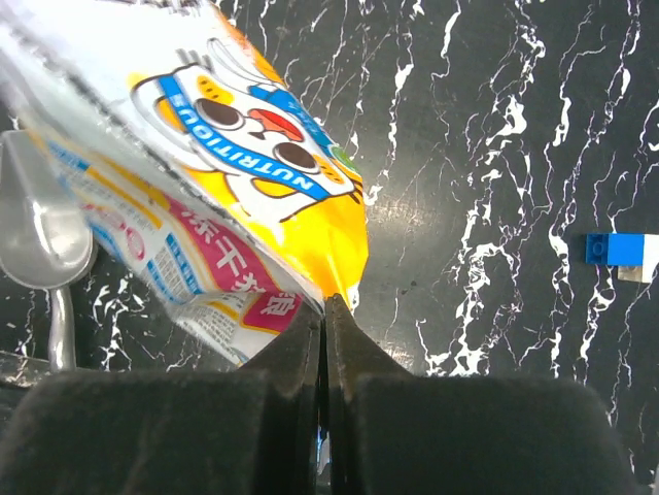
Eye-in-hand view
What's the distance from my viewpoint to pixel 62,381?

3.3 centimeters

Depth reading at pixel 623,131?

42.9 centimeters

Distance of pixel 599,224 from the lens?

43.0 centimeters

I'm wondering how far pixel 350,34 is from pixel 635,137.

32.4 centimeters

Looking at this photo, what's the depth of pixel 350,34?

39.9 centimeters

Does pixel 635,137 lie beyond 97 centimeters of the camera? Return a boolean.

false

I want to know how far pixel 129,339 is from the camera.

39.1 centimeters

